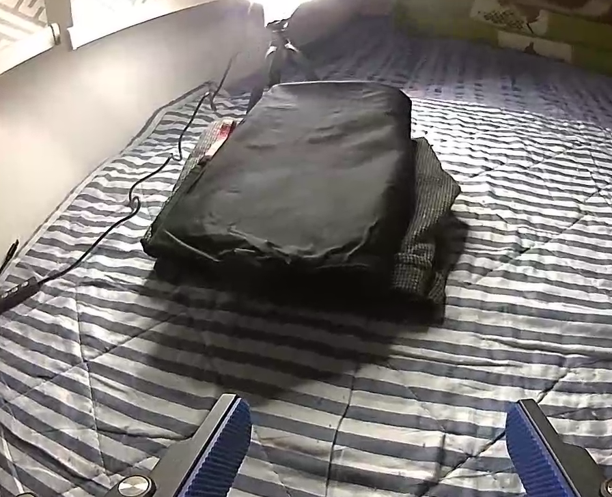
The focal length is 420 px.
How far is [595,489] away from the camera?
2.31 inches

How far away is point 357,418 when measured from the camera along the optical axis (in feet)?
0.847

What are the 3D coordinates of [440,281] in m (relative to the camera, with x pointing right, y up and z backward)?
(0.111, -0.027, -0.331)

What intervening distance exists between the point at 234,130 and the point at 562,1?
4.040 ft

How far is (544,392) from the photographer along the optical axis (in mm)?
246

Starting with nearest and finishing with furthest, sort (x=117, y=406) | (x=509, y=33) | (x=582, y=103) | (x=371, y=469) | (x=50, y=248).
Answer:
(x=371, y=469), (x=117, y=406), (x=50, y=248), (x=582, y=103), (x=509, y=33)

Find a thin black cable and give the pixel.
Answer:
(58, 274)

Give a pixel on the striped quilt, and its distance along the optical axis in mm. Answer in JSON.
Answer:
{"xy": [513, 246], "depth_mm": 373}

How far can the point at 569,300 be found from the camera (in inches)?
12.09

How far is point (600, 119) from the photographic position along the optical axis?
24.90 inches

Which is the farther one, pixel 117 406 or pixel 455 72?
pixel 455 72

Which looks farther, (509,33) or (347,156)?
(509,33)

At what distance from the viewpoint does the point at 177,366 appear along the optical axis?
314 mm

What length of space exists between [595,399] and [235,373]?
269mm

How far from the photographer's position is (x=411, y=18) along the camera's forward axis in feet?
3.991

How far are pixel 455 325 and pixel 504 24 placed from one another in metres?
1.225

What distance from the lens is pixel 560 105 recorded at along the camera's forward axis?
2.262 ft

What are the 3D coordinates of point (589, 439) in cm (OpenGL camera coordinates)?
(18.7, -12.6, -20.9)

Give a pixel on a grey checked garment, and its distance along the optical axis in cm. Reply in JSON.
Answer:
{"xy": [432, 225], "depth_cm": 34.6}

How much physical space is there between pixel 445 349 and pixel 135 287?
0.298 meters
